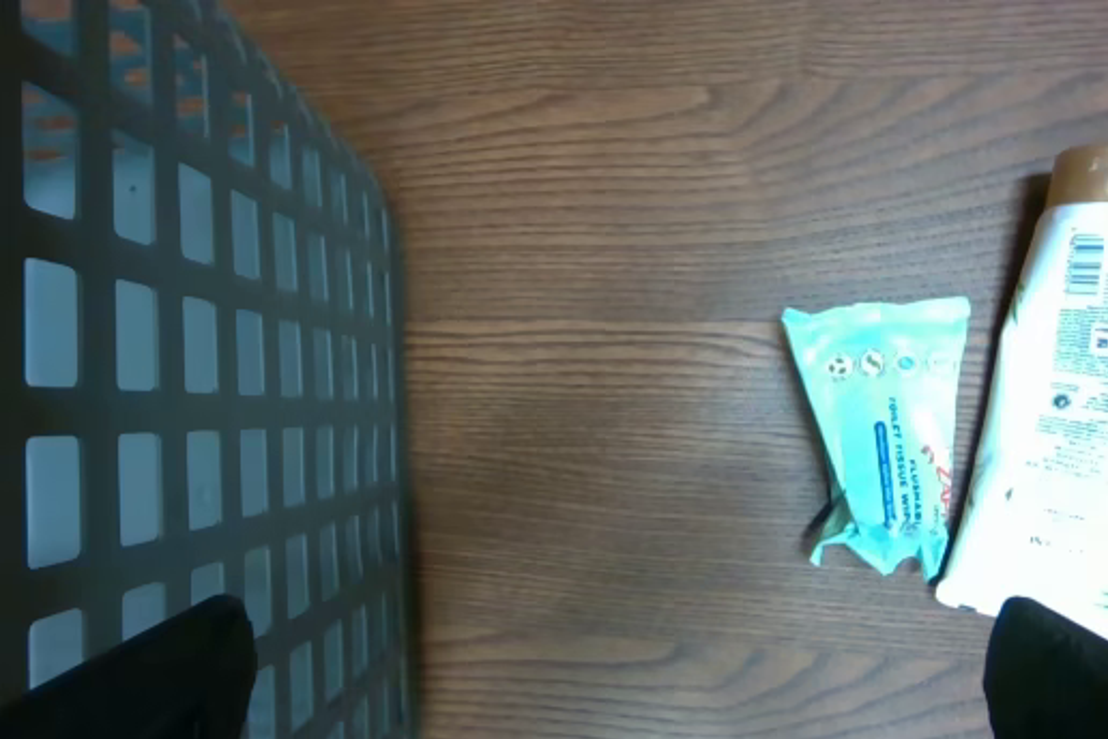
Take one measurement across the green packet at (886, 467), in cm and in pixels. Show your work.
True size ≈ 12.2 cm
Edges: (875, 302), (893, 570)
Apparent size = √((893 - 875)² + (570 - 302)²) = 269 px
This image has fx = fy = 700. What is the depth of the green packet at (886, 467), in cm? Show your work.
Distance = focal length · true size / apparent size = 700 · 12.2 / 269 = 31.7 cm
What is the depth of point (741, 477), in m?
0.35
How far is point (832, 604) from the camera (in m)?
0.34
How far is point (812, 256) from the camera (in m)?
0.35
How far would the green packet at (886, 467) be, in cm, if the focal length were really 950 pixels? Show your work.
Distance = focal length · true size / apparent size = 950 · 12.2 / 269 = 43.1 cm
